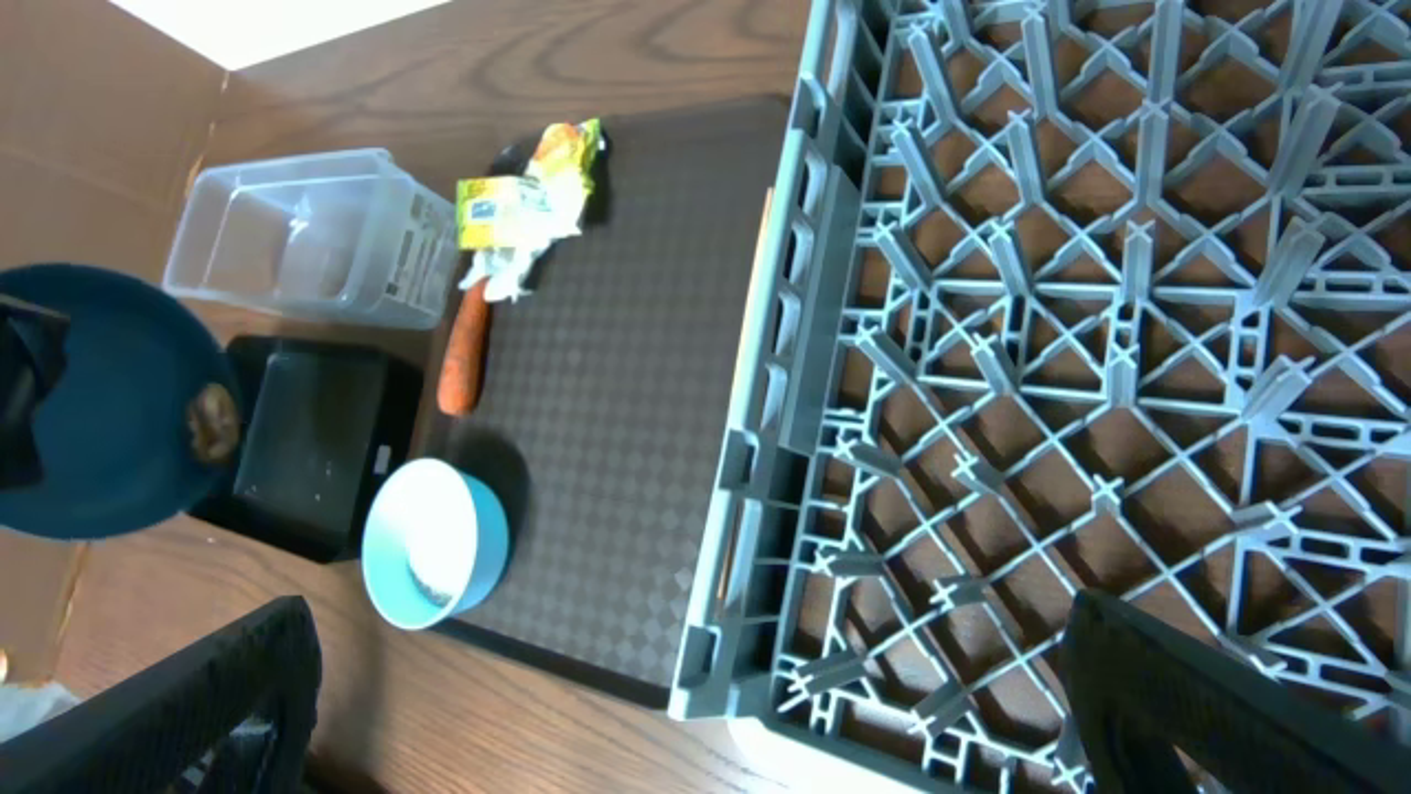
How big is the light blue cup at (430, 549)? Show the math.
Actual size ≈ 12.6 cm
Edge pixels: (393, 625), (467, 477)
Size in pixels = √((467 − 393)² + (625 − 477)²) = 165 px
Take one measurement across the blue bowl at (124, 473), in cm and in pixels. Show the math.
Actual size ≈ 18.7 cm
Edge pixels: (120, 274), (120, 532)
Size in pixels = 532 − 274 = 258 px
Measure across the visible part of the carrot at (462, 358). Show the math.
Actual size ≈ 10.5 cm
Edge pixels: (454, 412), (475, 286)
Size in pixels = √((475 − 454)² + (412 − 286)²) = 128 px
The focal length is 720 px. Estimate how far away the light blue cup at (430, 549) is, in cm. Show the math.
Depth = focal length × actual size / size in pixels = 720 × 12.6 / 165 = 55.0 cm
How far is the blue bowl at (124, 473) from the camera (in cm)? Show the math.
Depth = focal length × actual size / size in pixels = 720 × 18.7 / 258 = 52.2 cm
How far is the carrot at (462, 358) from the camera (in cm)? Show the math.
Depth = focal length × actual size / size in pixels = 720 × 10.5 / 128 = 59.1 cm
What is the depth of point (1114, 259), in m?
0.36
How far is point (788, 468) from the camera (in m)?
0.40
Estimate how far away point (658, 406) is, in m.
0.49
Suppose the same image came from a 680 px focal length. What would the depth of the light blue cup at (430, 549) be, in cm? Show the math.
Depth = focal length × actual size / size in pixels = 680 × 12.6 / 165 = 51.9 cm
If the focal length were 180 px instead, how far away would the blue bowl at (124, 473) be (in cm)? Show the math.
Depth = focal length × actual size / size in pixels = 180 × 18.7 / 258 = 13.0 cm
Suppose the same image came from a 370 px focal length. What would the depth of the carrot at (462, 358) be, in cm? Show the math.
Depth = focal length × actual size / size in pixels = 370 × 10.5 / 128 = 30.4 cm
